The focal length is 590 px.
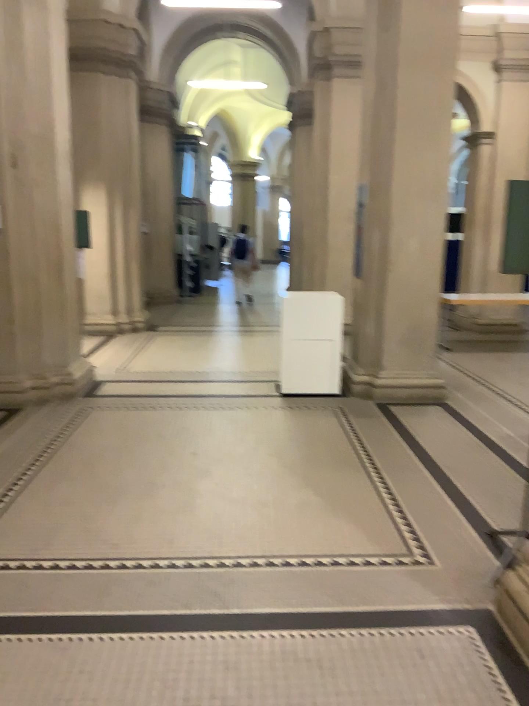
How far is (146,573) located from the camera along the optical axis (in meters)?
2.71

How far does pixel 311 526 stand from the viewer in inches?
125

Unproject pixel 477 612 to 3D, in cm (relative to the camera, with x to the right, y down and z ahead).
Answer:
(89, 112, 245)

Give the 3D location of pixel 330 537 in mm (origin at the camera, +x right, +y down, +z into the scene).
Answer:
(351, 1003, 3059)

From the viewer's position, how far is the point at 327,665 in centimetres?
217

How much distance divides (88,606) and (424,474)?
230cm

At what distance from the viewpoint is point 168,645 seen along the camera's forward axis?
226 cm

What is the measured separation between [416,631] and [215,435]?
8.13ft

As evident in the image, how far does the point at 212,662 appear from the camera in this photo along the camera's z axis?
85.5 inches

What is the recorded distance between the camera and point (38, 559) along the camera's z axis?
281 cm

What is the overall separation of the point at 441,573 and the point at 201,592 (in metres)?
1.12

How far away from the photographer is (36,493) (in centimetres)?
354

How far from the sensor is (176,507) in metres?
3.37

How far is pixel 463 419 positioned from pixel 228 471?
220cm

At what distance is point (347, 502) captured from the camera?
3473 mm

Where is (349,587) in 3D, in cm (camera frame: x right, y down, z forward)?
(39, 109, 264)
